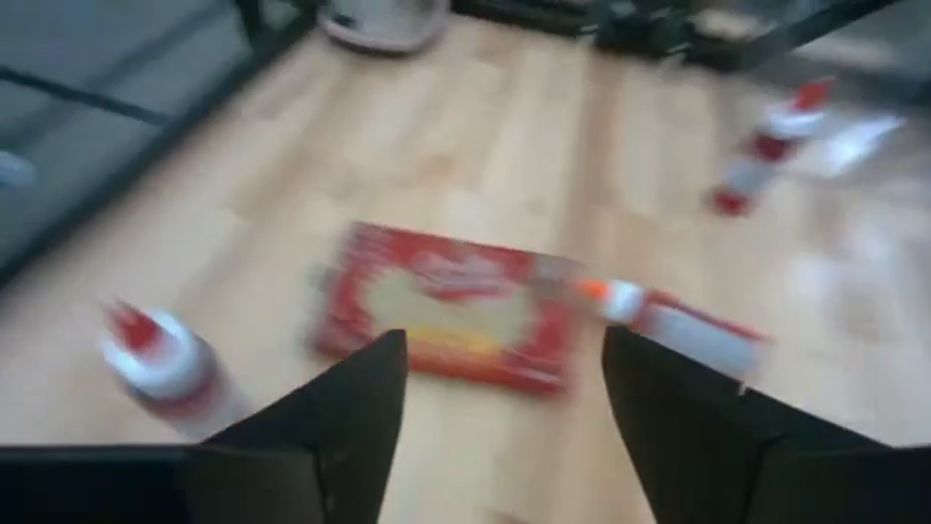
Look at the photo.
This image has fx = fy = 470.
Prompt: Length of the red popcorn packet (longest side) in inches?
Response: 6.3 inches

